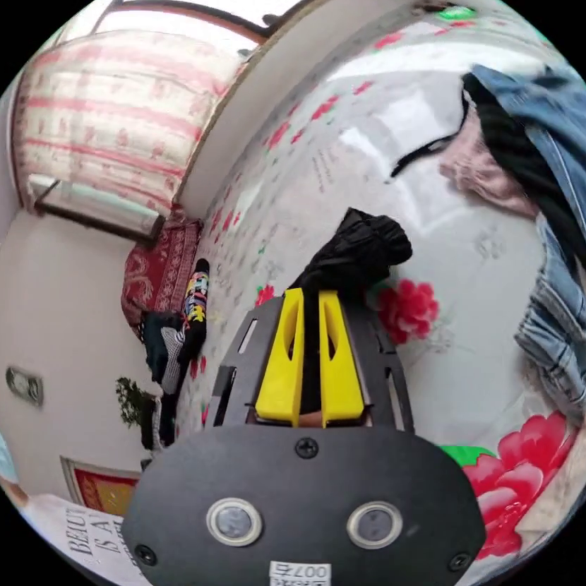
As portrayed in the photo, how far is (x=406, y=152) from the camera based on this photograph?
0.213 m

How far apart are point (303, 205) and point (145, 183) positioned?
1.408 metres

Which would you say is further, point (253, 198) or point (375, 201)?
point (253, 198)

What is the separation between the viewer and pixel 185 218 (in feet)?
4.817

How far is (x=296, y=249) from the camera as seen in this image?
359 mm

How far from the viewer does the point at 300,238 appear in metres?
0.360

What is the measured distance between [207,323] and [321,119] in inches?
30.86

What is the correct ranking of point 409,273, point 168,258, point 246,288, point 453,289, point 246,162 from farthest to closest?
point 168,258
point 246,162
point 246,288
point 409,273
point 453,289

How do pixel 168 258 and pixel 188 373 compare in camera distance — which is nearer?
pixel 188 373

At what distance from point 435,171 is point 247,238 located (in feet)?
1.695

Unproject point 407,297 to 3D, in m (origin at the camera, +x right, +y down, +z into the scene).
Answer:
(0.116, 0.004, 0.181)

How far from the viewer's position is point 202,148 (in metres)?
0.995

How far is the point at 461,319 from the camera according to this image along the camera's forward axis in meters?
0.134

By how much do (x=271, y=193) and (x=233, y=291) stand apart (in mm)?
312

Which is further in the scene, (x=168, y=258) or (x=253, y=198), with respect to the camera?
(x=168, y=258)

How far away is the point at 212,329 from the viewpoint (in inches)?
24.70

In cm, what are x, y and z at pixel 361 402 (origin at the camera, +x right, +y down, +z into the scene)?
(2.3, 3.7, 6.0)

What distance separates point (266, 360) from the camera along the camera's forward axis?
7.7 cm

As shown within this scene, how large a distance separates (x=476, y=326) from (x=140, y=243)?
71.86 inches

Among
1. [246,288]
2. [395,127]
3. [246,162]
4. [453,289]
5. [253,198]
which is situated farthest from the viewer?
[246,162]

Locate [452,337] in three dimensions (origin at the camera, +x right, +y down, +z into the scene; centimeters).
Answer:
(13.9, 3.8, 13.7)

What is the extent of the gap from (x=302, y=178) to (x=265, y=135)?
0.810 metres

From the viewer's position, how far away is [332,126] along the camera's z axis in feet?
1.292
